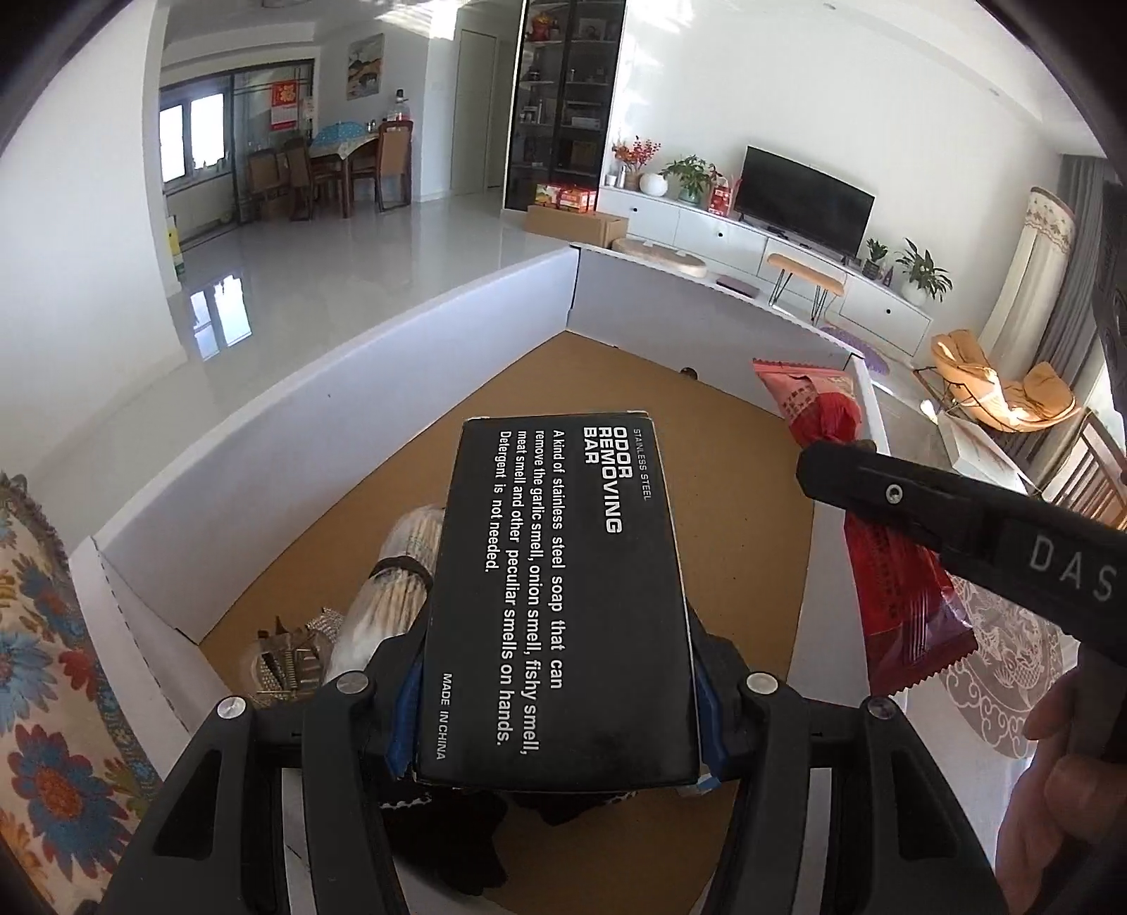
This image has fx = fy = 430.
Not the length, the width: how wide is the black box?
Answer:
2.2 inches.
For the log: distance between the red packet @ (901, 617) and the black box @ (557, 656)?
Answer:
4.0 inches.
